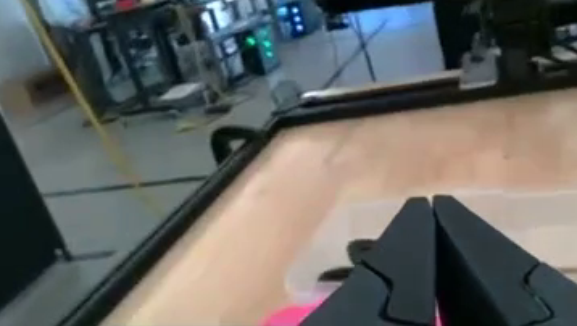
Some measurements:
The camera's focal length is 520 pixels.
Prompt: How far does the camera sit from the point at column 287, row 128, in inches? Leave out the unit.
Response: 32.1

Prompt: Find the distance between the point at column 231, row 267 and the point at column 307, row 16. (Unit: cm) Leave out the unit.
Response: 470.9

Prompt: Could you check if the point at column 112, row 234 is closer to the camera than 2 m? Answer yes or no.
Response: no

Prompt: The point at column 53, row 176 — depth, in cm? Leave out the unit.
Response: 391.6

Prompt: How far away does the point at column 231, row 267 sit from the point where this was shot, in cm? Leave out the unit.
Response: 49.1

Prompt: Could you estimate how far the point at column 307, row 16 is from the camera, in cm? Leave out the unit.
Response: 495.2

